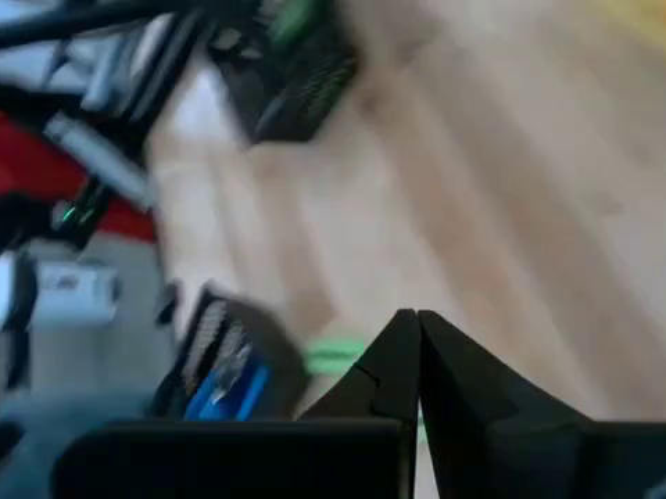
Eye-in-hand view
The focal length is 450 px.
Less than 210cm from the camera: is that where the point at (103, 327) is? -> nope
So how far away from us is the point at (225, 197) in this picture? -> 45.8cm
What's the range from the camera to the point at (540, 136)? -> 21.9cm
checking depth order, the point at (507, 46) or the point at (61, 244) nearer the camera? -> the point at (507, 46)
Quick one: depth of the point at (194, 358)? -> 38.4cm
Depth estimate for the point at (557, 42), please. -> 21.8cm
what's the real distance the point at (507, 46) to the point at (61, 244) -> 76.1cm
Measure how far the point at (103, 327) and the point at (225, 197) are from each other. -> 317.3cm
